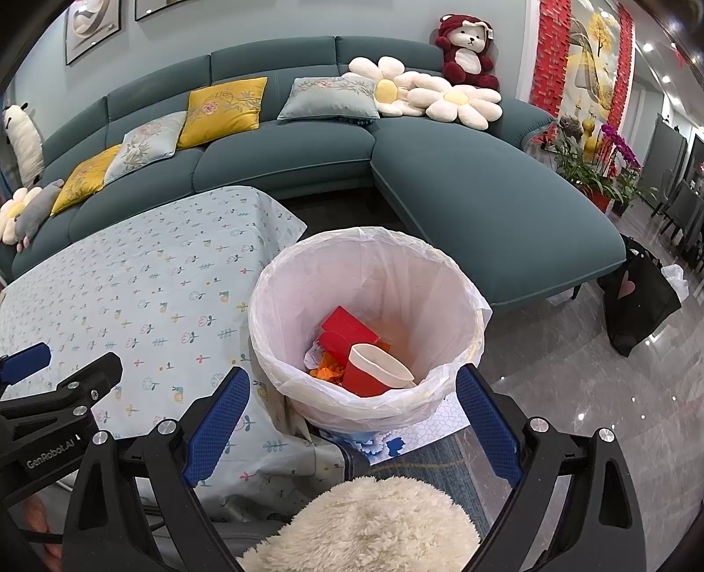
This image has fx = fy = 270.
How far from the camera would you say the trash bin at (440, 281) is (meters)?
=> 0.342m
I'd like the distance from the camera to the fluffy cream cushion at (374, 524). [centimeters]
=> 11.1cm
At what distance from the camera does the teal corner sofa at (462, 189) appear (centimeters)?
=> 59.8cm
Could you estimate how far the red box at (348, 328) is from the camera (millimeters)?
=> 398mm
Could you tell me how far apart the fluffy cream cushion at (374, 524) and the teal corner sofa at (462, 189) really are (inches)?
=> 26.5in
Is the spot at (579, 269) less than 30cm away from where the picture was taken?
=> no
